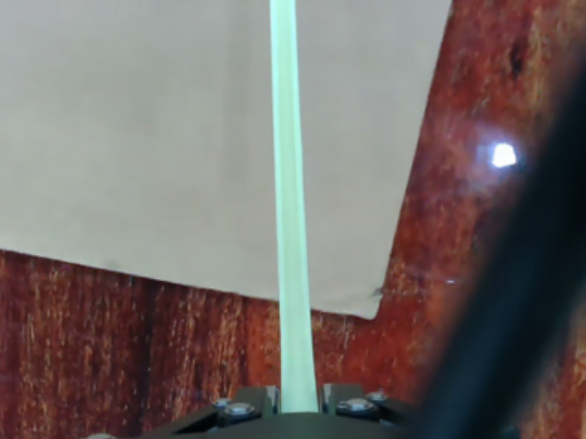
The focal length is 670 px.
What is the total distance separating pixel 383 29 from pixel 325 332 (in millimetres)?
165

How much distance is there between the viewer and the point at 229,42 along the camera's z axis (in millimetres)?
344

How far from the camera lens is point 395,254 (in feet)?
1.208

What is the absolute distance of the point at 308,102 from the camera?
35.0 cm

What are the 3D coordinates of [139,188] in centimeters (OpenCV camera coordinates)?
(-8.0, -1.6, 35.3)

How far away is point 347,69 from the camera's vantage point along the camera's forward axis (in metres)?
0.348

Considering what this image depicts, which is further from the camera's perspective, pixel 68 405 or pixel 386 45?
pixel 68 405

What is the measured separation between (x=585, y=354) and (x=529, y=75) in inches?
6.26

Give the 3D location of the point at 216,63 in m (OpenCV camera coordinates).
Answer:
(-0.039, -0.080, 0.345)

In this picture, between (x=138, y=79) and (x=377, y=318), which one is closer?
(x=138, y=79)

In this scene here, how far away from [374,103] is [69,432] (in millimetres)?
245

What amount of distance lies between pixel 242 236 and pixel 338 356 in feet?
0.283

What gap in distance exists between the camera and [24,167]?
1.149 feet

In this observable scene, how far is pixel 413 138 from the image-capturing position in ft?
1.165

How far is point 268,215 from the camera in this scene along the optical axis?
35.8 centimetres

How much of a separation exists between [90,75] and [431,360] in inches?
9.28

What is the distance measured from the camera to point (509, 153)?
0.361 m

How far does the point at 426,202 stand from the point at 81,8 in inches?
8.00

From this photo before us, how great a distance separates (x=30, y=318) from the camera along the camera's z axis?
0.366 metres

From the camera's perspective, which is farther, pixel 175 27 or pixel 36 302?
pixel 36 302

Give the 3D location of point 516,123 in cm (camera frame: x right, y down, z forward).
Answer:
(11.9, -5.1, 36.0)
